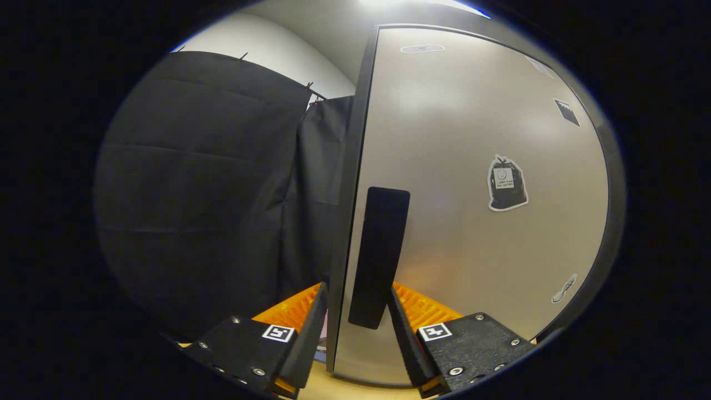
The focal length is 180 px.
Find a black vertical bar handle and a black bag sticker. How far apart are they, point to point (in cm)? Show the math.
Black vertical bar handle: pixel (389, 200), depth ~ 11.8 cm
Black bag sticker: pixel (507, 193), depth ~ 10.6 cm
Gap in the image plane ~ 10.3 cm
Depth gap = 11.8 - 10.6 = 1.2 cm
Total distance = sqrt(gap in the image plane**2 + depth gap**2) = sqrt(10.3**2 + 1.2**2) = 10.4 cm
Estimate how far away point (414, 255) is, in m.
0.136
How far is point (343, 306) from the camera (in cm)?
14.9
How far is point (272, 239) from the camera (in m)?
0.587
